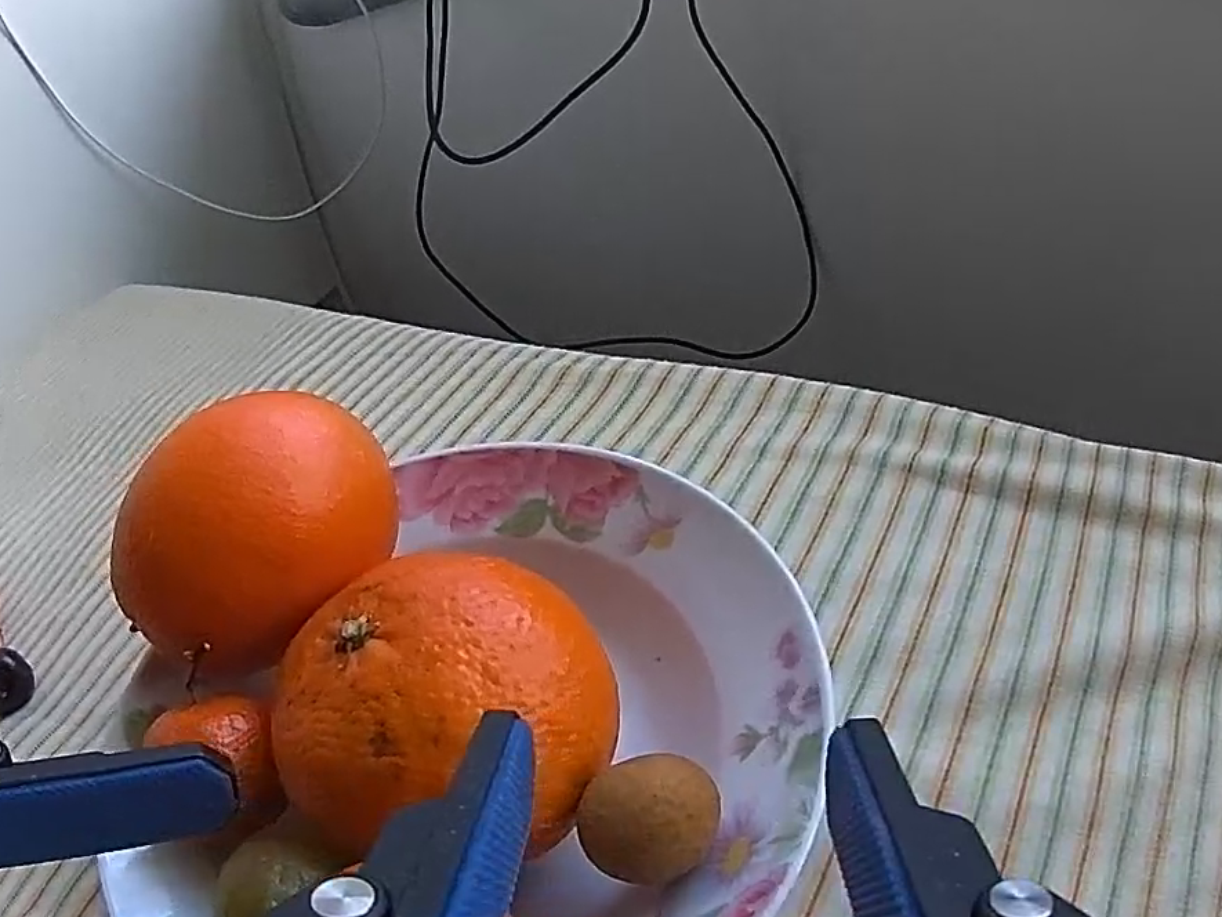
### Compute the depth of the small brown fruit @ x=648, y=819 in camera coordinates.
Looks like 14.6 cm.

### How much is the width of the small brown fruit @ x=648, y=819?
I'd estimate 2.6 cm.

